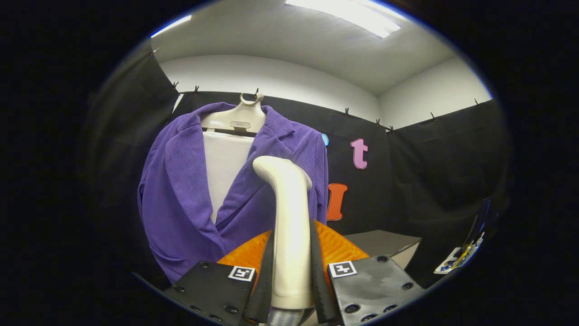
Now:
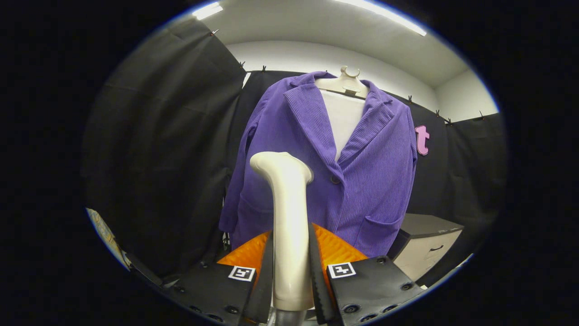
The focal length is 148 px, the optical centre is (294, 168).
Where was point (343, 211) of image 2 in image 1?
hidden
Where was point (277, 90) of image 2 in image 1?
[166, 135]
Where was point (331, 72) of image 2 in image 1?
[265, 89]
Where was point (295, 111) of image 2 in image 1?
[168, 170]
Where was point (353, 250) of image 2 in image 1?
on the gripper
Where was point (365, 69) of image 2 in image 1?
[301, 83]
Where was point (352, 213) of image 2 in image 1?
hidden
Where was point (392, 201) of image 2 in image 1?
hidden
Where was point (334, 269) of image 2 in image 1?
on the gripper
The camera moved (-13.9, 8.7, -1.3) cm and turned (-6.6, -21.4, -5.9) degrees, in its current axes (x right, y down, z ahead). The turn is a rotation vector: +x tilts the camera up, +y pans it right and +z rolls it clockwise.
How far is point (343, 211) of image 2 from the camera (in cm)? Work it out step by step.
In image 1: hidden, so can't triangulate
Depth ≈ 24.8 cm
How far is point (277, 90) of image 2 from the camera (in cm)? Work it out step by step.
In image 1: (166, 135)
Lens distortion: too large to triangulate
Depth ≈ 33.1 cm
